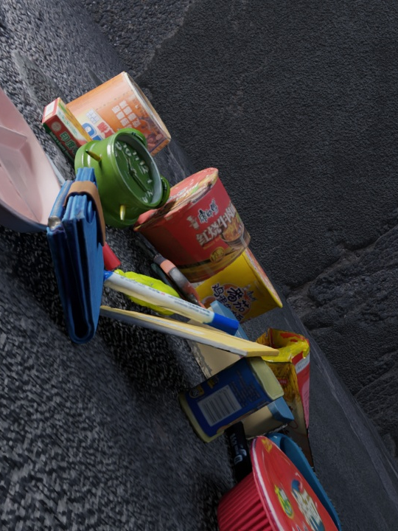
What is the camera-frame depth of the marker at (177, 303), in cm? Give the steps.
Edges: (105, 275), (236, 331)
Real size across the line of sight ≈ 14.1 cm
Size in pixels = √((236 − 105)² + (331 − 275)²) = 142 px
Focal length ≈ 680 px
Distance = focal length × real size ÷ size in pixels = 680 × 14.1 ÷ 142 = 67.5 cm
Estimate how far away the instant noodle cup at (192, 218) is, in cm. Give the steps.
Edges: (143, 236), (217, 169)
Real size across the line of sight ≈ 13.6 cm
Size in pixels = √((217 − 143)² + (236 − 169)²) = 100 px
Distance = focal length × real size ÷ size in pixels = 680 × 13.6 ÷ 100 = 92.5 cm
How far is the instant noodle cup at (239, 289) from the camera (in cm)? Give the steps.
Edges: (202, 303), (260, 265)
Real size across the line of sight ≈ 11.0 cm
Size in pixels = √((260 − 202)² + (303 − 265)²) = 69 px
Distance = focal length × real size ÷ size in pixels = 680 × 11.0 ÷ 69 = 108.4 cm
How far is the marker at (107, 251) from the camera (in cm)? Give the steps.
Edges: (48, 156), (115, 269)
Real size across the line of sight ≈ 13.8 cm
Size in pixels = √((115 − 48)² + (269 − 156)²) = 131 px
Distance = focal length × real size ÷ size in pixels = 680 × 13.8 ÷ 131 = 71.6 cm
